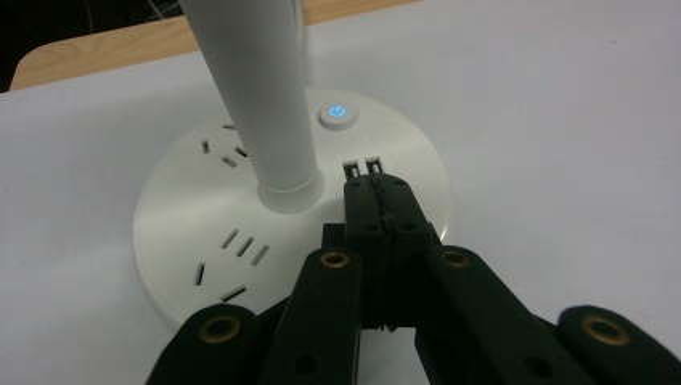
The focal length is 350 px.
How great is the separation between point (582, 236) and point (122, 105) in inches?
9.85

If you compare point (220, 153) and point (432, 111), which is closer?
point (220, 153)

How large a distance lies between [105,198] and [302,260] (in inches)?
4.73

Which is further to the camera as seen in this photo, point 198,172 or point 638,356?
point 198,172

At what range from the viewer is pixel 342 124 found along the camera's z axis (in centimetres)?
14.2

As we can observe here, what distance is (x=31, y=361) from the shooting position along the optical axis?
0.127 metres

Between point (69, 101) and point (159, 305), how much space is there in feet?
0.582

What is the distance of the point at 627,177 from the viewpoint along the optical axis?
160mm

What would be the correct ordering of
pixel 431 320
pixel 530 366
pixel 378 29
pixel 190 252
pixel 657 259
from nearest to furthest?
pixel 530 366 < pixel 431 320 < pixel 190 252 < pixel 657 259 < pixel 378 29

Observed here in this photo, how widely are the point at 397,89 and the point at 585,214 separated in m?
0.114

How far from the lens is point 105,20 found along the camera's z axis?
1.126m

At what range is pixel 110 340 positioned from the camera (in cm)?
13.0

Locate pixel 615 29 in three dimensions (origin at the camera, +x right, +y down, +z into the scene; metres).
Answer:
(0.179, -0.106, 0.225)

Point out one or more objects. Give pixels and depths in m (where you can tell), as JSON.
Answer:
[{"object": "USB ports", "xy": [350, 170]}, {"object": "power button", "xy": [336, 114], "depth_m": 0.146}]

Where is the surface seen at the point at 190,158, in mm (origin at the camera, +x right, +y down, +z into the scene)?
(-61, -14, 140)

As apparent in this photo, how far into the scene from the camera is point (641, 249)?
14.0 centimetres

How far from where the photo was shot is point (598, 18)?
23.4 cm

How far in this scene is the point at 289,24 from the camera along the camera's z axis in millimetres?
77
